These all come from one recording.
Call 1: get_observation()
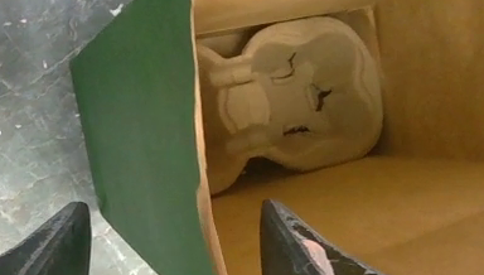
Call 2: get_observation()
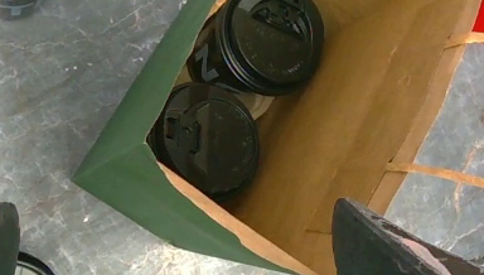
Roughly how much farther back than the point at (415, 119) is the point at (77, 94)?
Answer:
Approx. 19.3 centimeters
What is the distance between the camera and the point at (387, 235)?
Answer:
Approx. 11.7 centimeters
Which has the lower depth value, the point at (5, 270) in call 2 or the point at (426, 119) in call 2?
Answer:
The point at (5, 270) in call 2
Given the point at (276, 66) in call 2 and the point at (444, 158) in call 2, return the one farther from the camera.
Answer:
The point at (444, 158) in call 2
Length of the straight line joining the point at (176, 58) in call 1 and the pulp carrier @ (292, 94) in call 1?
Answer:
Approx. 25.9 centimeters
